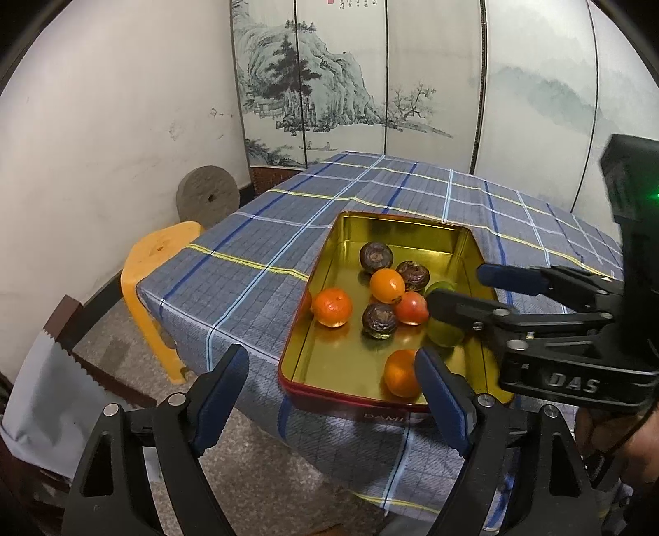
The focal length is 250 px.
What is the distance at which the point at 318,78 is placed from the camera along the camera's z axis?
1.03 m

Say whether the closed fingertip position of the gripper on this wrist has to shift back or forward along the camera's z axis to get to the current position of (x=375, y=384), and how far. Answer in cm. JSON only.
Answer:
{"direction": "forward", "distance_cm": 6.8}

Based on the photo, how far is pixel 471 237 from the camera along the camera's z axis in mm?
277

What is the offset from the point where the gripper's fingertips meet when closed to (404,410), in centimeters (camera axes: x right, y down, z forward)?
(4.8, 5.0, 1.2)

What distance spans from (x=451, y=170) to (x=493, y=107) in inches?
16.53

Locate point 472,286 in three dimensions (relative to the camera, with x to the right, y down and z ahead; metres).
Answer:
(0.166, 0.008, 0.264)

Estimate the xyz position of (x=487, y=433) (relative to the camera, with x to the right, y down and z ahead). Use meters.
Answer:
(0.044, 0.044, 0.051)

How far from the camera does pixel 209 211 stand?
1437 mm

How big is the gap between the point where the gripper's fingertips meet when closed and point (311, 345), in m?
0.10

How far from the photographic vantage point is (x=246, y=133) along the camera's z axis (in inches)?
57.73

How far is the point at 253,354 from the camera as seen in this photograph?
22.2 centimetres

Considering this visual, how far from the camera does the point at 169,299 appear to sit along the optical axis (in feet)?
0.91

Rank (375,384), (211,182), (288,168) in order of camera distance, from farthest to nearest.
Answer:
(288,168) > (211,182) > (375,384)

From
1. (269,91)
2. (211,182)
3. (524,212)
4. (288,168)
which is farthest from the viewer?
(288,168)

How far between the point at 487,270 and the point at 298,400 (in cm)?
17.1

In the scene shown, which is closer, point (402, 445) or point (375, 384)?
point (402, 445)

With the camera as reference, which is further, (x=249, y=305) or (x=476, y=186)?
(x=476, y=186)

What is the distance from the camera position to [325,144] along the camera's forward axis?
1.29m

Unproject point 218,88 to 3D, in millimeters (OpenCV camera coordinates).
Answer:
(-727, -1242, 1182)

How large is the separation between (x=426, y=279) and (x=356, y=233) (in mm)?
116

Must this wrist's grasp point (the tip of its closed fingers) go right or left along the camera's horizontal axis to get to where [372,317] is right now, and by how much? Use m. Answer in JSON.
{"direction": "right", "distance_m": 0.038}

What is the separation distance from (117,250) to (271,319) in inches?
55.38

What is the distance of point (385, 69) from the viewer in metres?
0.87

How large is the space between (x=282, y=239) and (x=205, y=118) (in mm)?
1488

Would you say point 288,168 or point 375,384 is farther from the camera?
point 288,168

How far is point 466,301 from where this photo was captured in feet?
0.38

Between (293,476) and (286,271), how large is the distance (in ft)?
2.13
